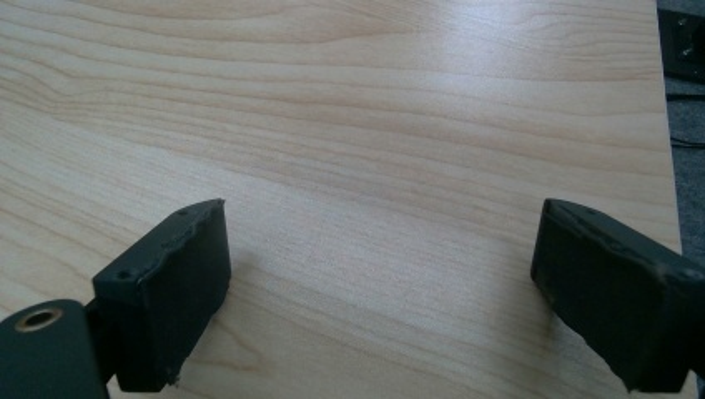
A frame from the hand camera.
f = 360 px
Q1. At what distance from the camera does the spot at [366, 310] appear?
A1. 10 centimetres

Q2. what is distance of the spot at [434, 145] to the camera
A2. 12 centimetres

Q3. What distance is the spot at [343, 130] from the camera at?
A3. 12 centimetres

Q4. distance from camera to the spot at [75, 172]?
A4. 12 centimetres

